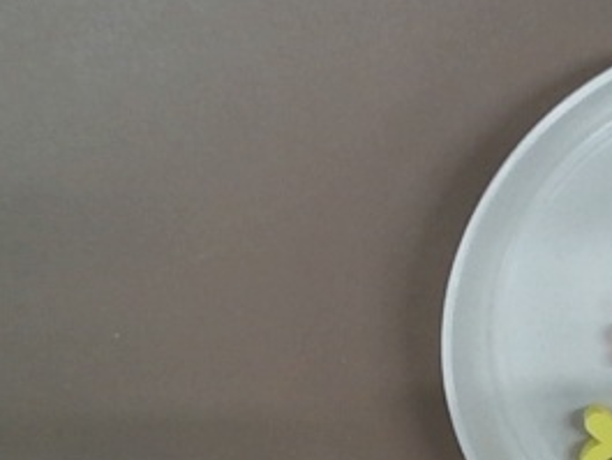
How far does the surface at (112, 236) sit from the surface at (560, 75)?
approx. 6.3 inches
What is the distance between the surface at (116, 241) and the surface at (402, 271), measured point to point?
approx. 3.9 inches
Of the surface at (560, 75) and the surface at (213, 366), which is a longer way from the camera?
the surface at (213, 366)
